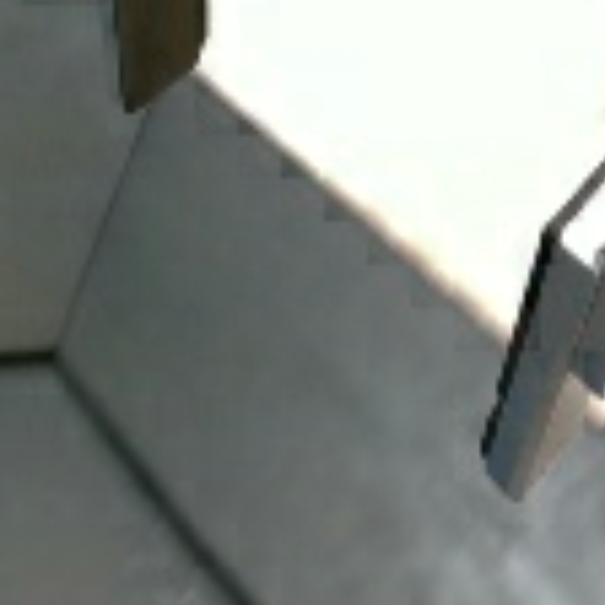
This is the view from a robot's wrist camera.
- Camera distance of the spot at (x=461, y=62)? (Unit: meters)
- 0.635 m or so.
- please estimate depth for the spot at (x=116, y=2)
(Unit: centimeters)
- Roughly 13.6 cm from the viewpoint.
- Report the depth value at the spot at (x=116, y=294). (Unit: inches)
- Around 23.0 in.
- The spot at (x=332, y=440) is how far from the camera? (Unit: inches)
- I'd say 20.2 in.
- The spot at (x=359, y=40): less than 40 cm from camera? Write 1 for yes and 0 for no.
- 0
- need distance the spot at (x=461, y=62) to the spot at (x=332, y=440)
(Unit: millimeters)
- It's about 248 mm.
